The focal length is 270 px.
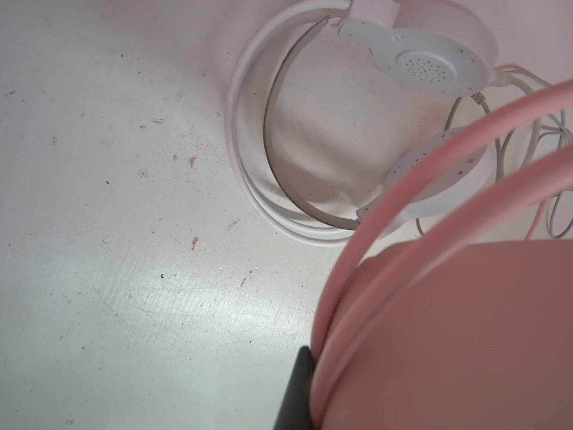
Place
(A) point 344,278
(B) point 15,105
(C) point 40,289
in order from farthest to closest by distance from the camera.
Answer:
(C) point 40,289 > (B) point 15,105 > (A) point 344,278

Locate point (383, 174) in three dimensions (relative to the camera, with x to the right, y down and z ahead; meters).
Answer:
(0.107, -0.042, 0.281)

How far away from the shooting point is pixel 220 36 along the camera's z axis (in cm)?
21.2

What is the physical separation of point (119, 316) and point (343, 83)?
0.270 meters

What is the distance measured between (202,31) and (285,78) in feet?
0.229

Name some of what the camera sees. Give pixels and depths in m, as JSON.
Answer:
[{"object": "white headphones", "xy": [424, 60], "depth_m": 0.201}]

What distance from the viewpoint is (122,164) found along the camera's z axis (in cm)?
21.2

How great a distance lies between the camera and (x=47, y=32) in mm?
185

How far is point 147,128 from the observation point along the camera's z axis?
0.211 meters

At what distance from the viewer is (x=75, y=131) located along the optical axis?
20.0cm

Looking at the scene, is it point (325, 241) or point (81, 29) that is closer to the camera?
point (81, 29)

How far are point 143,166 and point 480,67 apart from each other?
0.862ft

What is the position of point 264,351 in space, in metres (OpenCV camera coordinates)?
(-0.020, 0.132, 0.282)

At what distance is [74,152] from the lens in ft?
0.663

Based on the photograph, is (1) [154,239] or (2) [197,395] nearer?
(1) [154,239]

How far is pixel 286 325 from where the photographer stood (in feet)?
0.929

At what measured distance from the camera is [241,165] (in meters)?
0.234

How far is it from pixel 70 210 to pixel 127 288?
2.66 inches
